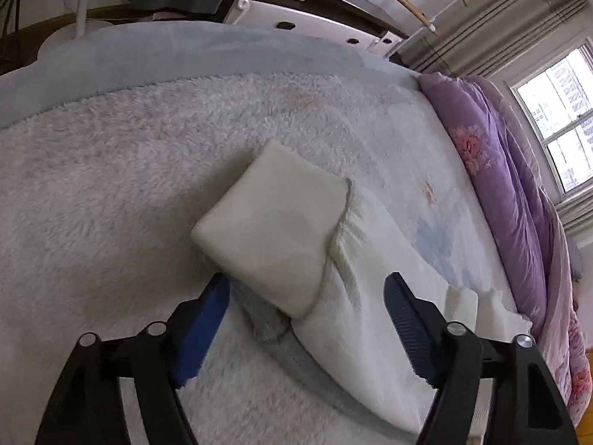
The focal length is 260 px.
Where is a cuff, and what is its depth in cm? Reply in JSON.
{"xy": [273, 229], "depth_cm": 13.5}
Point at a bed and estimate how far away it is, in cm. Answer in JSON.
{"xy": [95, 199], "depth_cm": 10.5}
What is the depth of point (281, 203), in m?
0.14
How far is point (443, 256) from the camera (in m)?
0.28
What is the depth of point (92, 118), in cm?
11.3
